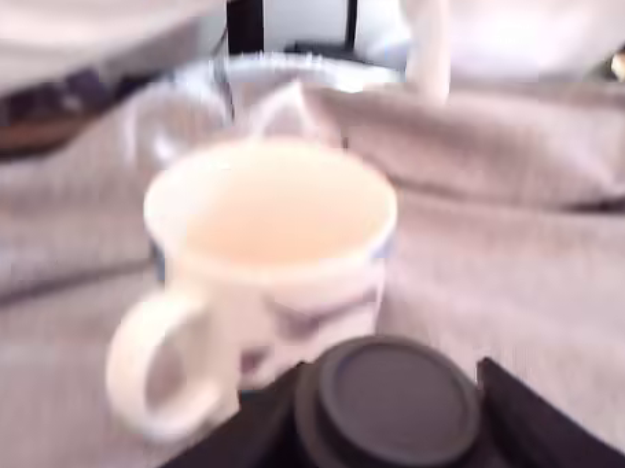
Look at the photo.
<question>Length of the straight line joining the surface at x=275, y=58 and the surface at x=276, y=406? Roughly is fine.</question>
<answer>46 centimetres.</answer>
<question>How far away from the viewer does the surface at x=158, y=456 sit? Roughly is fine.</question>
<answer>25 centimetres.</answer>
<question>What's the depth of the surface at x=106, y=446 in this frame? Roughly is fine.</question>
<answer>26 centimetres.</answer>
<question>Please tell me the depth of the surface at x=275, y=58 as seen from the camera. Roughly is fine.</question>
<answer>53 centimetres.</answer>
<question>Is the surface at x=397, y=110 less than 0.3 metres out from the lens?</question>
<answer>No.</answer>
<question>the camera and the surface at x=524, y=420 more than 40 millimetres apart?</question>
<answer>Yes.</answer>
